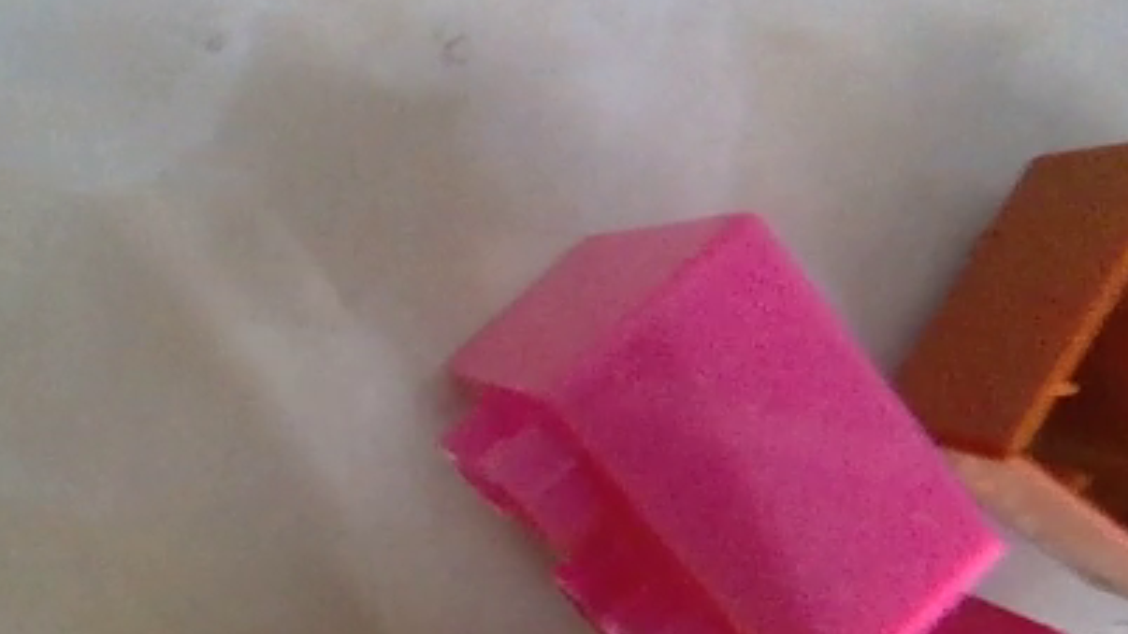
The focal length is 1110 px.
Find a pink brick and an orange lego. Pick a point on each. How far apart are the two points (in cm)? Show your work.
Pink brick: pixel (753, 520), depth: about 7.4 cm
Orange lego: pixel (1120, 368), depth: about 9.2 cm
Gap in the image plane: about 3.8 cm
Depth gap = 9.2 - 7.4 = 1.8 cm
Total distance = sqrt(gap in the image plane^2 + depth gap^2) = sqrt(3.8^2 + 1.8^2) = 4.2 cm
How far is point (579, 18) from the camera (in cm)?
10.3
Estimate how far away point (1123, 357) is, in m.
0.092
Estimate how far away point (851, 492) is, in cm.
7.5
